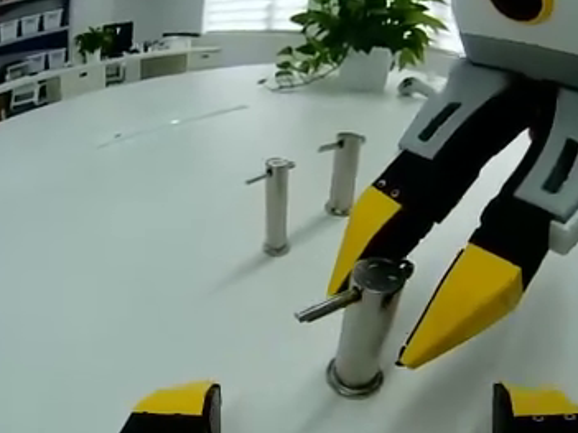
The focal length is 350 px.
What's the z-distance of the spot at pixel 323,33 from the camera, in cm? No need to be exact. Return JSON.
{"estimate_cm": 83}

depth of the spot at pixel 382,35
Measure in cm. No need to be exact. Return JSON.
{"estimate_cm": 79}

How far off is the spot at pixel 252,10 from whoever took this picture, in cm? No need to be exact. Return JSON.
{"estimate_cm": 330}

Give me the range from the camera to the spot at pixel 379,417. Measure in cm. No need to be exact. Return JSON.
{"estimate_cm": 13}

What's the distance to the spot at pixel 127,71 from the camera position, in cm? No need to be exact. Return JSON.
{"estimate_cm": 387}

quick q: the spot at pixel 493,9 farther from cam than the spot at pixel 228,316? Return JSON.
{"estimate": false}

Can you estimate how far the spot at pixel 382,35 is from the spot at pixel 323,33, in cm? No need to be exact. Return JSON.
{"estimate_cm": 15}

